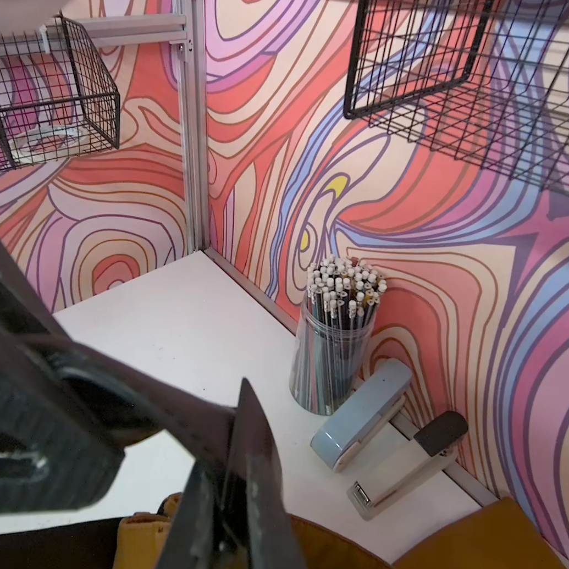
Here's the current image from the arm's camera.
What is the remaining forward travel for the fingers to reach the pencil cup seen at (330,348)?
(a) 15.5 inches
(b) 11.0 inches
b
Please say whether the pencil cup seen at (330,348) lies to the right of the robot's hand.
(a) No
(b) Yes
b
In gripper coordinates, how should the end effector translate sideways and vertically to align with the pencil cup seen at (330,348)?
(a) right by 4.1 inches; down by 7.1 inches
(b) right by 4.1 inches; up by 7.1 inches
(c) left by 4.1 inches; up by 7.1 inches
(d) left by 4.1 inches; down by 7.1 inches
a
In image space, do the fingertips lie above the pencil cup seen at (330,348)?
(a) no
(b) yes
a
